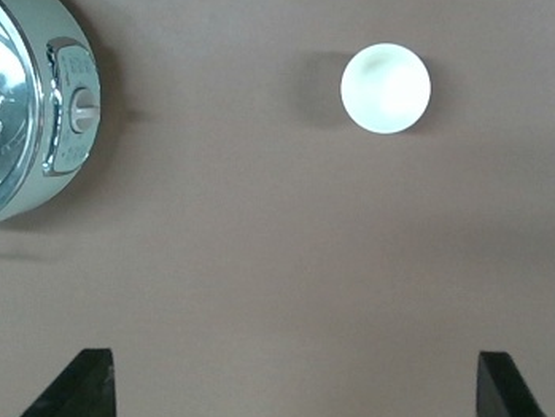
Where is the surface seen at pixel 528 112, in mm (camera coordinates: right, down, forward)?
(251, -95, 589)

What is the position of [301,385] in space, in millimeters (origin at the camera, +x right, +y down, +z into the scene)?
(27, 189, 683)

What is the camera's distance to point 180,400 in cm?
70.2

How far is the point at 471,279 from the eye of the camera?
0.635 metres

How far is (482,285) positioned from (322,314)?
17.1cm

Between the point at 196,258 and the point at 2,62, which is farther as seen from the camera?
the point at 196,258

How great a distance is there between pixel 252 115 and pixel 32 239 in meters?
0.269

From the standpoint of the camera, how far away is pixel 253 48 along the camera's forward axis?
23.88 inches

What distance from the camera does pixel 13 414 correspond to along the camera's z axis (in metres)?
0.729

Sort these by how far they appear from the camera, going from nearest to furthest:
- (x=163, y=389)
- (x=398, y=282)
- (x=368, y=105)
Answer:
1. (x=368, y=105)
2. (x=398, y=282)
3. (x=163, y=389)

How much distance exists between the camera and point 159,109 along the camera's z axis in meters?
0.631

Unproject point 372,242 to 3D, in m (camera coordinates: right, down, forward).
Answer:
(0.100, 0.035, 0.638)

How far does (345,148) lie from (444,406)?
299 millimetres

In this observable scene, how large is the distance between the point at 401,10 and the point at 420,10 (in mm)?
19

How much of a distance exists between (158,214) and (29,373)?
233 millimetres

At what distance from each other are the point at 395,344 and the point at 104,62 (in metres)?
0.419

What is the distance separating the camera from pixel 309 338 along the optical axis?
2.196 feet

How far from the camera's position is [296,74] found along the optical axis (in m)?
0.607

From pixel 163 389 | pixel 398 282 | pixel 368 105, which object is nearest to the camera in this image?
pixel 368 105

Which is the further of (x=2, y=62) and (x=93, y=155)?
(x=93, y=155)

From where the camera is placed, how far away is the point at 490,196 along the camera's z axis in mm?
613

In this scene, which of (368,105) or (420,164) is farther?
(420,164)

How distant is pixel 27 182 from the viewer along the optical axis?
540 mm
